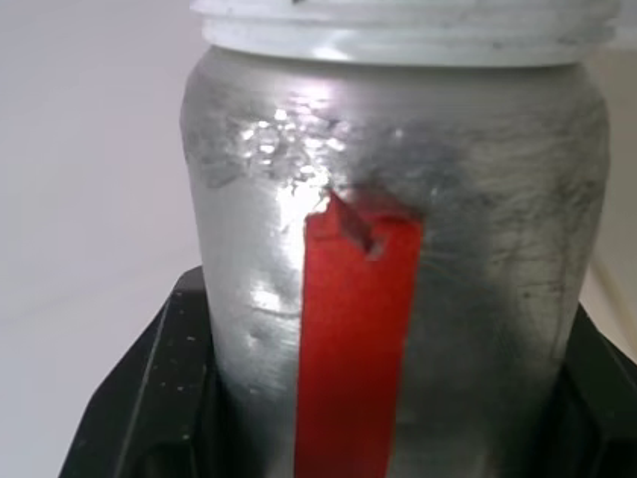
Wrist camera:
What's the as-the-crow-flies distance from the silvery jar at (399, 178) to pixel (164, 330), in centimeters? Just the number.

3

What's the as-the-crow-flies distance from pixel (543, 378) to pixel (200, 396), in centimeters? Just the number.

4

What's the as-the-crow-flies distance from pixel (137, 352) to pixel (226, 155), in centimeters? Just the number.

3

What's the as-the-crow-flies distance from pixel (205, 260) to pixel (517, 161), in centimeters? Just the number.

3

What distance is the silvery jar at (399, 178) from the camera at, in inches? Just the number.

2

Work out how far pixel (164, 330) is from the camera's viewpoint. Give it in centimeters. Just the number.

7

